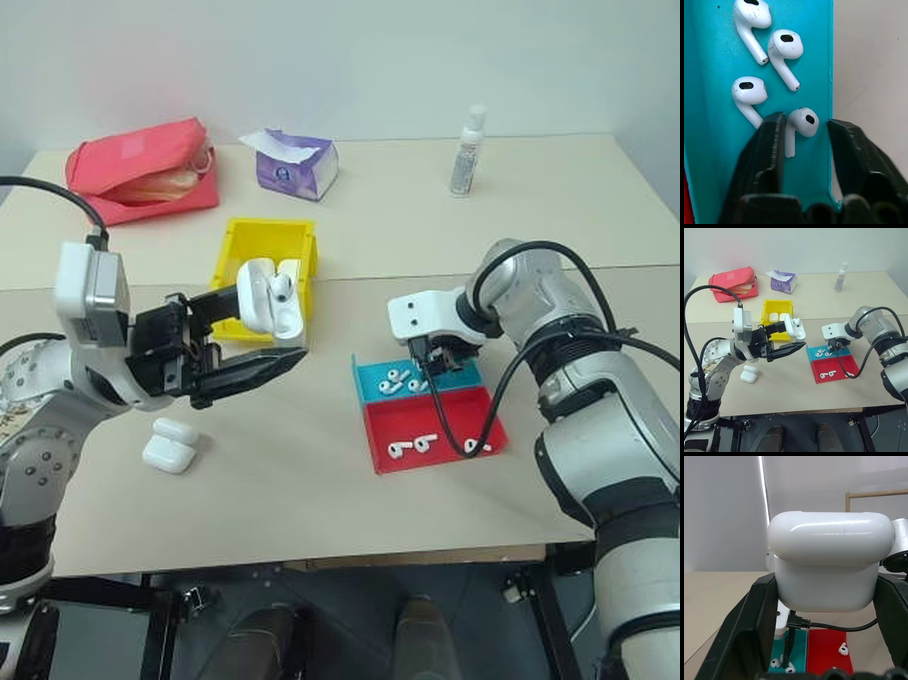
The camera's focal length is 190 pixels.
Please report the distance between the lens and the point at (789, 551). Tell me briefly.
Estimated at 7.4 centimetres.

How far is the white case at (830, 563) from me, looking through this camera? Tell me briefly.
Somewhere near 7.6 centimetres.

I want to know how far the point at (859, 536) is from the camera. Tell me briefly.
Estimated at 6.9 centimetres.

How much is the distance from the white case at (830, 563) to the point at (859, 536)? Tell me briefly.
approx 1.6 centimetres

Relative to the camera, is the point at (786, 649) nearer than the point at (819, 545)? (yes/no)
no

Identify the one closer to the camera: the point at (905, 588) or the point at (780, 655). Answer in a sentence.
The point at (905, 588) is closer to the camera.

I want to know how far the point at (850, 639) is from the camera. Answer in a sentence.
Its depth is about 34.1 centimetres.

